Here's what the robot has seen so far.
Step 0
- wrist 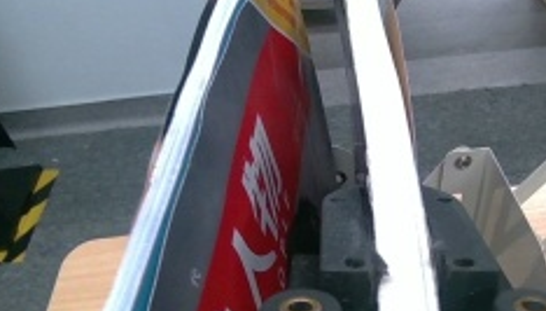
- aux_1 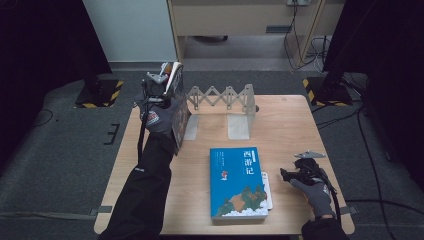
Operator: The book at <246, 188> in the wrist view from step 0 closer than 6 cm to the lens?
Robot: No.
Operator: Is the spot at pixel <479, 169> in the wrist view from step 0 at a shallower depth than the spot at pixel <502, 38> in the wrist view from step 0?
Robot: Yes.
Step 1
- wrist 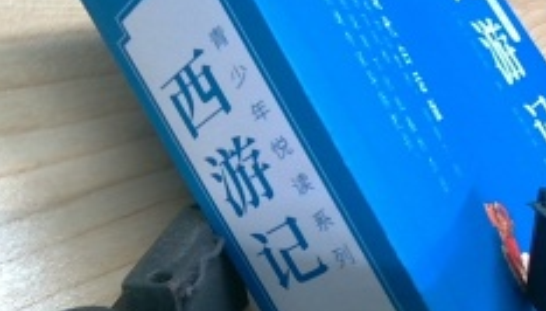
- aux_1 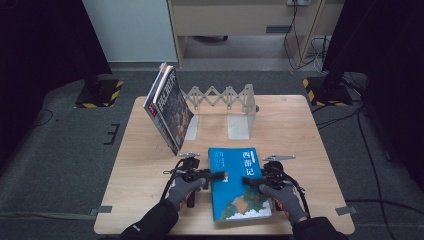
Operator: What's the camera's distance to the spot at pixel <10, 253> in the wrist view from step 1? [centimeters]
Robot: ~10.2 cm.
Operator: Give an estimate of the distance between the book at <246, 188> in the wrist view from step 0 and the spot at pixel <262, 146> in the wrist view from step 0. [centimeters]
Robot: ~1.7 cm.
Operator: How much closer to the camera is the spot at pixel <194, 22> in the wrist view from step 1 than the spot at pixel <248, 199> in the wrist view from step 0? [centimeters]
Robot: 3.8 cm.
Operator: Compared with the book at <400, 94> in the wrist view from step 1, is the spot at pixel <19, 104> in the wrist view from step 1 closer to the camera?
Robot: No.
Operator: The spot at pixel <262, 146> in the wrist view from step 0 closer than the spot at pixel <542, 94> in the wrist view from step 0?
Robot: Yes.
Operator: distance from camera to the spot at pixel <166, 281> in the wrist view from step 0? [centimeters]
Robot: ~8.1 cm.
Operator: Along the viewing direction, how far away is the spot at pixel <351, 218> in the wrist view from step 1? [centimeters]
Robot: ~7.1 cm.
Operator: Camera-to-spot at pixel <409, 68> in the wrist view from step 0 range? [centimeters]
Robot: ~168.6 cm.
